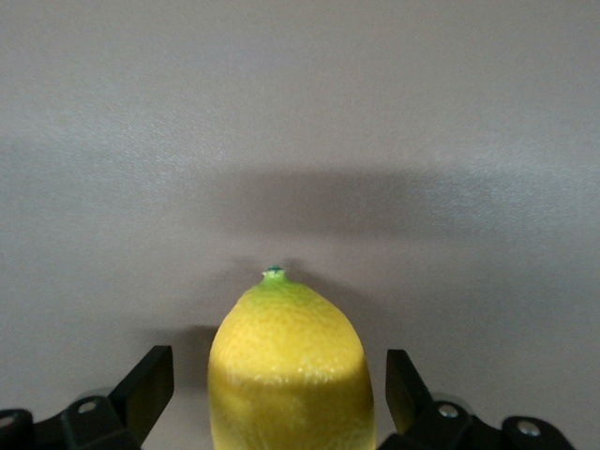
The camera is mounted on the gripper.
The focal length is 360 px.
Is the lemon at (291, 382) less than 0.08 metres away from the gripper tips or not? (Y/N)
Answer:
Y.
